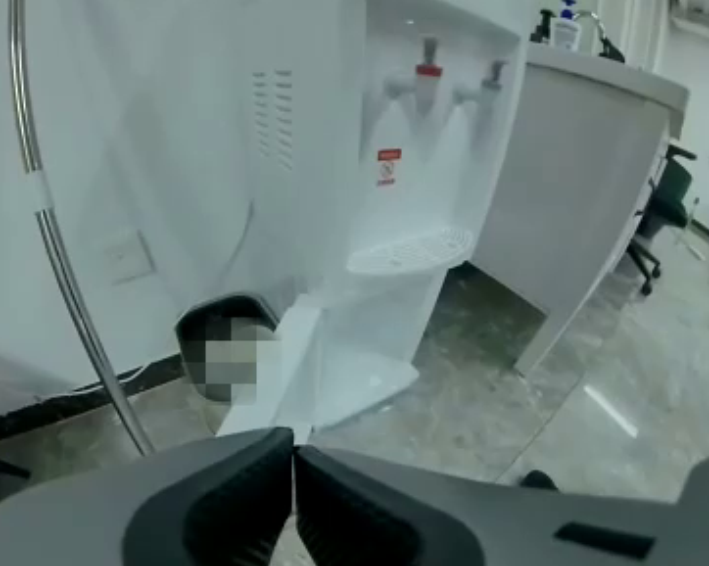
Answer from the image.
Query: please estimate depth for the spot at pixel (x=429, y=298)
Roughly is fine.
Result: About 0.62 metres
Query: How far back from the lens is the spot at pixel (x=292, y=140)? Roughly is fine.
Result: About 0.32 metres
Query: Please tell me the depth of the spot at pixel (x=151, y=149) as seen from the camera. Roughly is fine.
Result: About 0.38 metres
Query: How much larger is the depth of the spot at pixel (x=490, y=269) than that of the spot at pixel (x=408, y=396)? Roughly is fine.
Result: About 0.14 metres
